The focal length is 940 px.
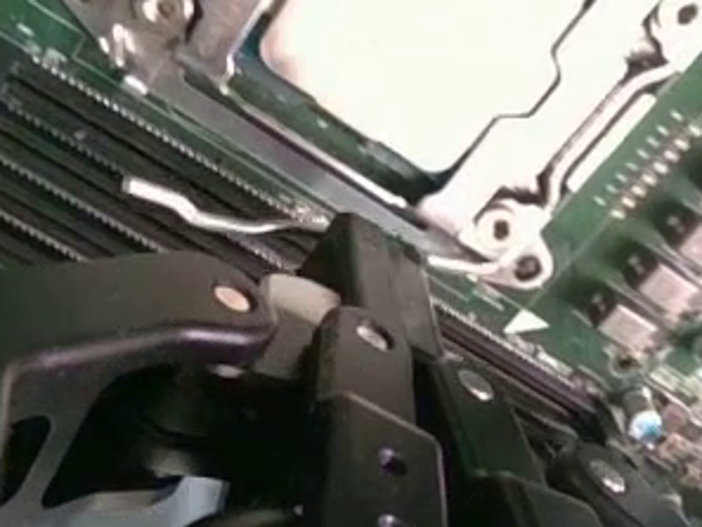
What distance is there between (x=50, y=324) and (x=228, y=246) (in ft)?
0.292

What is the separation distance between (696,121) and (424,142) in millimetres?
50

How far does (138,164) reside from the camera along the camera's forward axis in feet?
0.552

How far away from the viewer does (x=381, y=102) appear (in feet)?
0.524

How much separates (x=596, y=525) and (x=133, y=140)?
0.106 meters

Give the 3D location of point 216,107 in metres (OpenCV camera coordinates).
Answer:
(-0.024, -0.027, 0.165)

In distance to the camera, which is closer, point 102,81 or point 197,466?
point 197,466

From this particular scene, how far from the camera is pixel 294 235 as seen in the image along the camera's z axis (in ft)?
0.584

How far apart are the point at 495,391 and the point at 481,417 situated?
0.034 ft

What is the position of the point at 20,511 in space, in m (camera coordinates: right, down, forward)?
(-0.034, 0.025, 0.092)

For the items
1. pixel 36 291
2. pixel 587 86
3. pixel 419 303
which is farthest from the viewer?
pixel 587 86

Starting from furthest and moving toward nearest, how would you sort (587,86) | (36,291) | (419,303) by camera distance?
(587,86) → (419,303) → (36,291)

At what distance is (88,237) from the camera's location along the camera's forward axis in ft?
0.571

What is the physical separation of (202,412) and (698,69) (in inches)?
4.38

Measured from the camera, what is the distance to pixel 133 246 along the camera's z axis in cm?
17.6

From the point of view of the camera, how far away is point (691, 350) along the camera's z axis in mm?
197

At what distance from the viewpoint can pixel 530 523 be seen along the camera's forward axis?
0.093 m

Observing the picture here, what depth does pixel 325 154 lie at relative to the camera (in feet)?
0.556

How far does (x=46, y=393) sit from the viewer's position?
86 millimetres

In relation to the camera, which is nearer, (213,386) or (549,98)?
(213,386)

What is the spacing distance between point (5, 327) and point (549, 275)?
12.4cm

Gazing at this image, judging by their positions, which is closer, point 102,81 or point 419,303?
point 419,303

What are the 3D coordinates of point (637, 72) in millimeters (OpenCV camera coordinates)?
(48, -32, 163)
